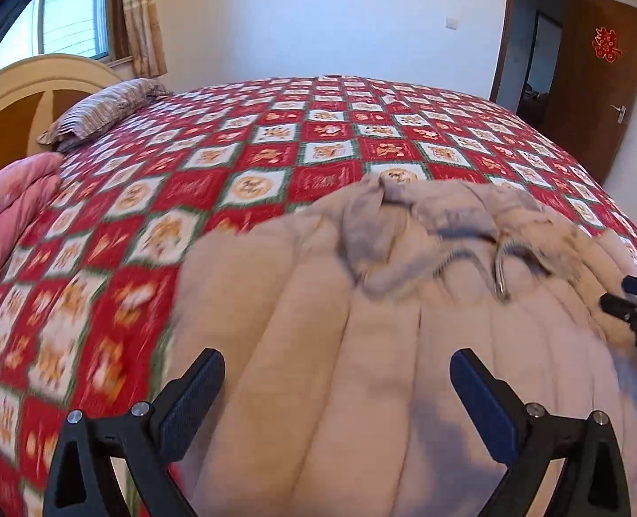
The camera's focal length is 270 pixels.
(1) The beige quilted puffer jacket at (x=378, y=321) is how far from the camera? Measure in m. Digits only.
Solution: 0.160
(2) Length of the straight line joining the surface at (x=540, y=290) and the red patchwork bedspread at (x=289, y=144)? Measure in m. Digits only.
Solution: 0.422
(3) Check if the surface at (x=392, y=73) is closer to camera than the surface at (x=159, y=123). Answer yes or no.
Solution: no
